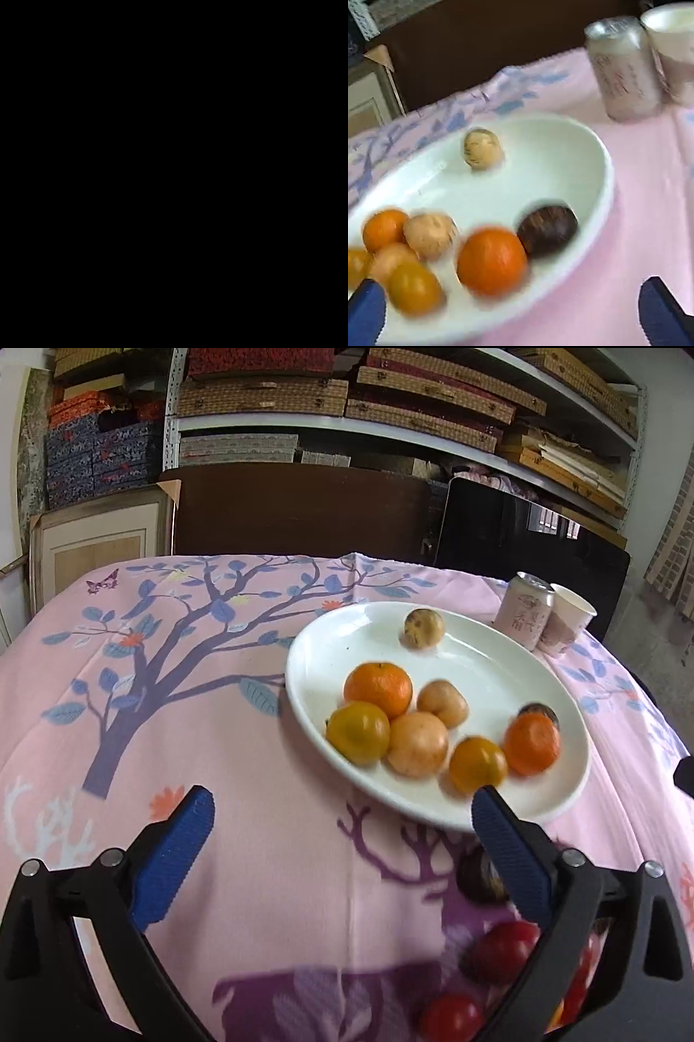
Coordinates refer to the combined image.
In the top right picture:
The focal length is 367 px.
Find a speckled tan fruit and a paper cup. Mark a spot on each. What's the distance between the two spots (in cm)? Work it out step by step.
Speckled tan fruit: pixel (483, 148), depth ≈ 35.2 cm
Paper cup: pixel (681, 49), depth ≈ 28.1 cm
Gap in the image plane ≈ 19.5 cm
Depth gap = 35.2 − 28.1 = 7.1 cm
Straight-line distance = √(gap in the image plane² + depth gap²) = √(19.5² + 7.1²) = 20.8 cm
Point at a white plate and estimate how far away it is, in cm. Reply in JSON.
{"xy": [571, 147], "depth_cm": 30.8}
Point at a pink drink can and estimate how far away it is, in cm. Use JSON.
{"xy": [624, 70], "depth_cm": 31.2}
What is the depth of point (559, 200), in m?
0.285
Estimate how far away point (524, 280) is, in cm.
23.1
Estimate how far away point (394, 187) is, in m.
0.378
